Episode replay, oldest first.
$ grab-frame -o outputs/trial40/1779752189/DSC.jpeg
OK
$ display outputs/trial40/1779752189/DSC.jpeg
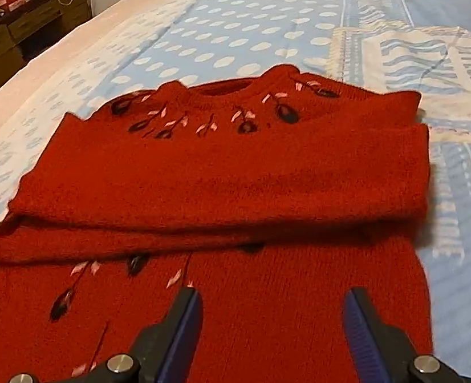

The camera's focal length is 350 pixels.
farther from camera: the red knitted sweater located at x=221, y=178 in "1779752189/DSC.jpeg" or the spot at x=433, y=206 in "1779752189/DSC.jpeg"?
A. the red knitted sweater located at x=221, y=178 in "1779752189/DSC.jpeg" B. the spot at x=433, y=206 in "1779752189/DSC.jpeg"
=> A
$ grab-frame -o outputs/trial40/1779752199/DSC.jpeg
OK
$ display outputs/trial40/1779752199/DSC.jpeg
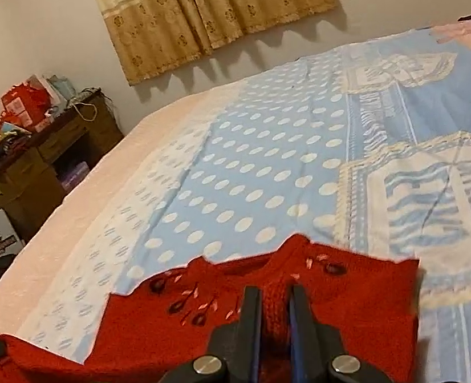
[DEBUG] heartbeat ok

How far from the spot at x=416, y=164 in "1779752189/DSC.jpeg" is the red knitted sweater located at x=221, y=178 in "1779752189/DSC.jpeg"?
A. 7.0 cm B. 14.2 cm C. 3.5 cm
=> B
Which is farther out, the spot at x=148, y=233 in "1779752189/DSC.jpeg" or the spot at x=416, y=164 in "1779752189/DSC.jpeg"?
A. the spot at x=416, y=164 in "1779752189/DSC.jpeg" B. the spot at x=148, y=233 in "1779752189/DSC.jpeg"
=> B
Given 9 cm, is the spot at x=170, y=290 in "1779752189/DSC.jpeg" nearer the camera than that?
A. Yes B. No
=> B
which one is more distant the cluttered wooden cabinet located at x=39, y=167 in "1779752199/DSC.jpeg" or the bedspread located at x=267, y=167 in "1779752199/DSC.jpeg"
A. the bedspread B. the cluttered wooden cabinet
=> B
